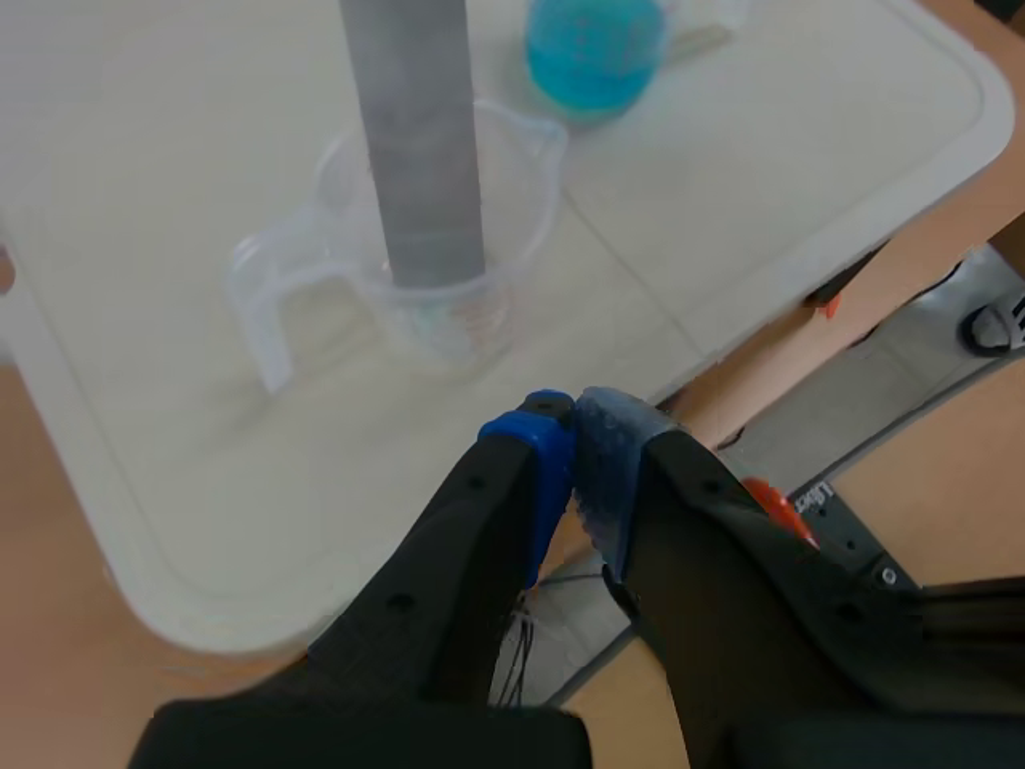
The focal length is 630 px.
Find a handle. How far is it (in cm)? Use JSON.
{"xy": [282, 260], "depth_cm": 30.7}
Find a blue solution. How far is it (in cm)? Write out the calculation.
Position in the image: (593, 48)
Opposite edges: (527, 56), (660, 56)
Span in the image = 660 - 527 = 133 px
Real span ≈ 7.1 cm
Distance from the camera = focal length * real span / span in the image = 630 * 7.1 / 133 = 33.6 cm
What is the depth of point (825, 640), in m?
0.063
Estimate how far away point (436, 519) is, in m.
0.084
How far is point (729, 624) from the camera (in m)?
0.079
